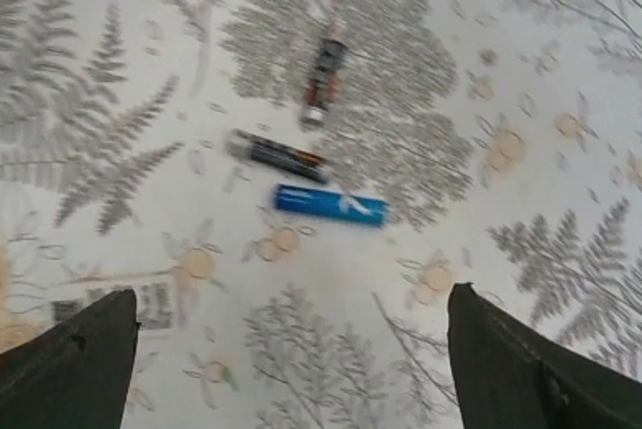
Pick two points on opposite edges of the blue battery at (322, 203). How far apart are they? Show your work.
Real span ~ 4.3 cm
Endpoints: (274, 195), (386, 214)
Span in the image = sqrt((386 - 274)**2 + (214 - 195)**2) = 114 px
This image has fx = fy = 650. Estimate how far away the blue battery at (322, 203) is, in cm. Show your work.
Depth = focal length * real span / span in the image = 650 * 4.3 / 114 = 24.5 cm
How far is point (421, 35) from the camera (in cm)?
26.1
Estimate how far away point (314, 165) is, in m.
0.25
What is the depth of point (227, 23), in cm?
26.8
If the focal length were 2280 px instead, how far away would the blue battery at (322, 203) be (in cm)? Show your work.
Depth = focal length * real span / span in the image = 2280 * 4.3 / 114 = 86.0 cm
